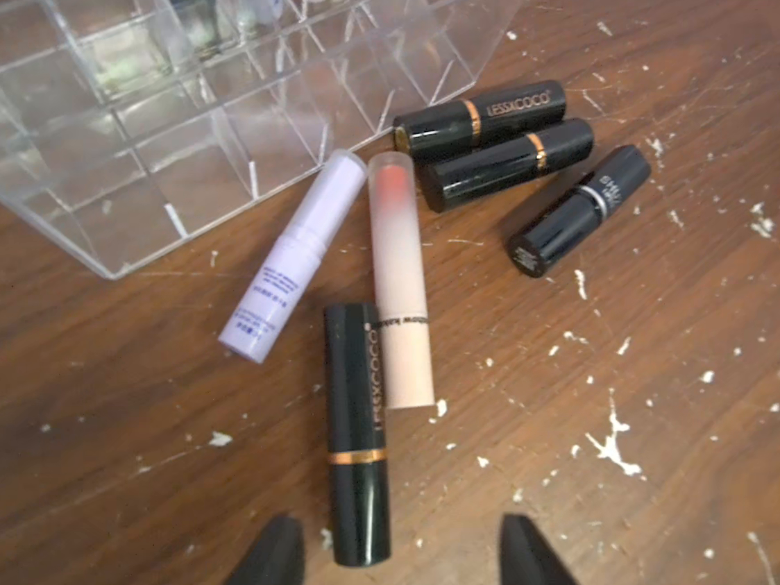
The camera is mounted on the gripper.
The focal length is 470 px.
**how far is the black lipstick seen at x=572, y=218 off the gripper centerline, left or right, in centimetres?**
Right by 7.6 cm

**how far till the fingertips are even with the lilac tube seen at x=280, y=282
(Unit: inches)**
~3.2 in

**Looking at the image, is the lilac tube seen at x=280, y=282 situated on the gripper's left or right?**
Left

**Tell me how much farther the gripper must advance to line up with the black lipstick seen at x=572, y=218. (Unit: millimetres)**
~122 mm

